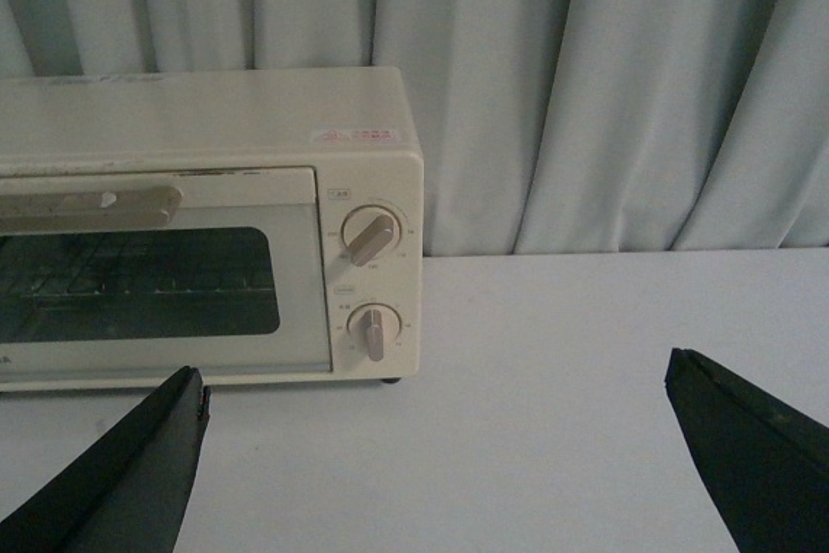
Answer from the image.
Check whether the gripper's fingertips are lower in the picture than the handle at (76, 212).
yes
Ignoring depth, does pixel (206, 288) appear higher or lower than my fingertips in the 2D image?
higher
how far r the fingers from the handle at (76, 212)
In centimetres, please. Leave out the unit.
26.9
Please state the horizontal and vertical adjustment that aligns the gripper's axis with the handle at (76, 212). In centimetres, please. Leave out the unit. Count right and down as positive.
-16.5, 7.2
